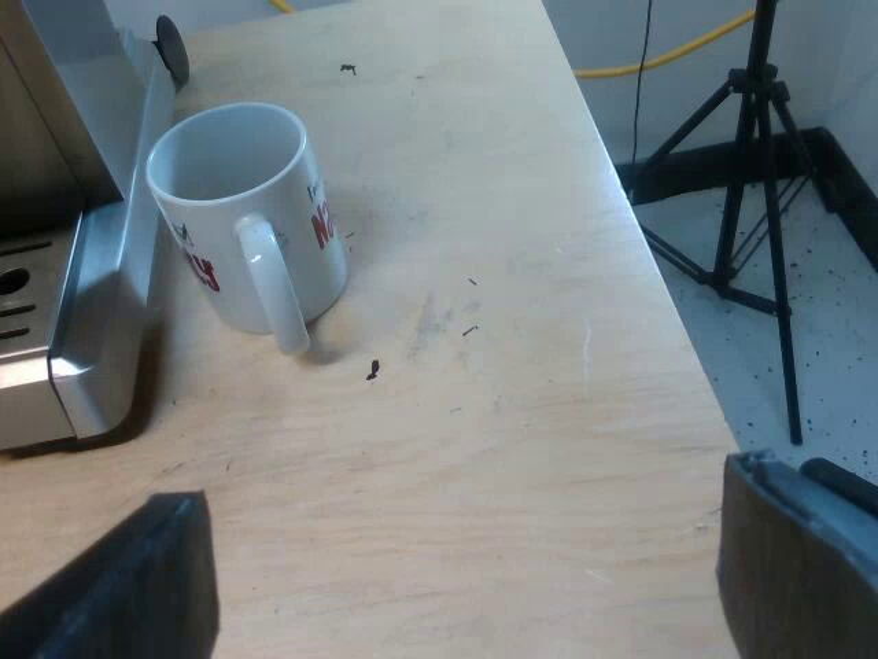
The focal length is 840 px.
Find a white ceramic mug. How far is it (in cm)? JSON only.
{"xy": [254, 216], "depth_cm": 40.3}
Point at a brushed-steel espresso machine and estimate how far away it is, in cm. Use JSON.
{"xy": [87, 89], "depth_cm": 45.5}
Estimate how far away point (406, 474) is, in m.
0.397
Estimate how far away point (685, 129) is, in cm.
128.0
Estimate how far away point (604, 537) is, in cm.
36.3
